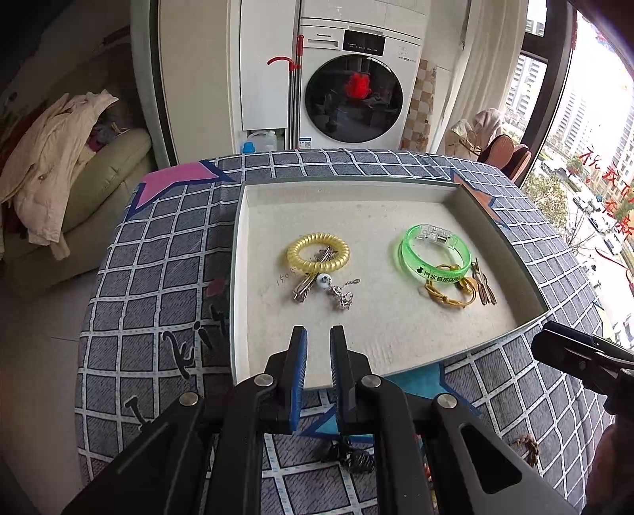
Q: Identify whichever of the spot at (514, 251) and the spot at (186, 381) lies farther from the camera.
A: spot at (514, 251)
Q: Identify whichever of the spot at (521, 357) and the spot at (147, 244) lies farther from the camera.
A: spot at (147, 244)
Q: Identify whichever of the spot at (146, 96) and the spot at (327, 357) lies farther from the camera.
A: spot at (146, 96)
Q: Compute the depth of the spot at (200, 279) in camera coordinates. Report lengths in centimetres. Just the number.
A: 20.4
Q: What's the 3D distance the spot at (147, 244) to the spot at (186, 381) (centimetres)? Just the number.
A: 17.1
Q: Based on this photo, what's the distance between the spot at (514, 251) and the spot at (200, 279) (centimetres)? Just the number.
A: 33.4
